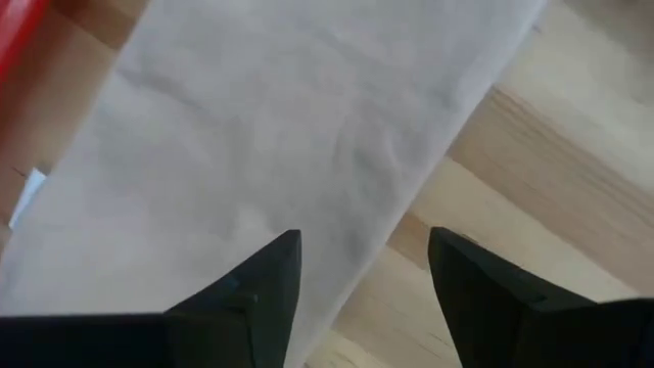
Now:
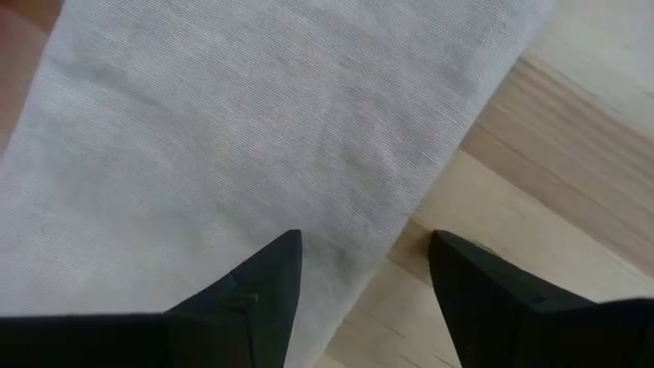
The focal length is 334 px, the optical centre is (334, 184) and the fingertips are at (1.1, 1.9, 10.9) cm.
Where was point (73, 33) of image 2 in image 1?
[139, 50]
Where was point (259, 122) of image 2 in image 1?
[290, 128]
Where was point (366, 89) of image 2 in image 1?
[377, 104]
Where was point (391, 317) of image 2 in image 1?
[394, 299]
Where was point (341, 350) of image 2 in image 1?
[347, 324]
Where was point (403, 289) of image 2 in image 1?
[404, 273]
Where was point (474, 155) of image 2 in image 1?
[460, 162]
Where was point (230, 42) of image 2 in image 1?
[271, 64]
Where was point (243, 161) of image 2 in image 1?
[274, 159]
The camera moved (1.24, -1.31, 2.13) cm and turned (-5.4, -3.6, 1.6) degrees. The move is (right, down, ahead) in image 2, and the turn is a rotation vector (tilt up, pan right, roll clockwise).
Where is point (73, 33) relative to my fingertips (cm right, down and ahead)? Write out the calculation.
Same point in image 1: (139, 50)
Lens distortion: small
With the camera's turn undone = (139, 50) rotated by (5.4, 3.6, -1.6) degrees = (155, 23)
Shift in x = 155 − 73 = 82 px
Pixels from centre = 155 − 334 = -179 px
Depth = (focal length × move right − pixels from centre × move ahead) ÷ shift = (334 × 1.24 − (-179) × 2.13) ÷ 82 = (414.16 − (-381.27)) ÷ 82 = 795.43 ÷ 82 = 9.7 cm
Right of the camera ≈ -7.7 cm
Down from the camera ≈ -4.5 cm
Offset = (right, down, depth) − fingertips = (-7.7, -4.5, 9.7) − (1.1, 1.9, 10.9) = (-8.8, -6.4, -1.2) cm
Between the fingers? no
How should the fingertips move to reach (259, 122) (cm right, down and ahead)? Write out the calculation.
Same point in image 1: (290, 128)
Lens distortion: small
With the camera's turn undone = (290, 128) rotated by (5.4, 3.6, -1.6) degrees = (309, 96)
Shift in x = 309 − 259 = 50 px
Pixels from centre = 309 − 334 = -25 px
Depth = (focal length × move right − pixels from centre × move ahead) ÷ shift = (334 × 1.24 − (-25) × 2.13) ÷ 50 = (414.16 − (-53.25)) ÷ 50 = 467.41 ÷ 50 = 9.3 cm
Right of the camera = (x − centre x) × depth ÷ focal length = (259 − 334) × 9.3 ÷ 334 = -2.1 cm
Down from the camera = (y − centre y) × depth ÷ focal length = (122 − 184) × 9.3 ÷ 334 = -1.7 cm
Offset = (right, down, depth) − fingertips = (-2.1, -1.7, 9.3) − (1.1, 1.9, 10.9) = (-3.2, -3.6, -1.6) cm
Between the fingers? no
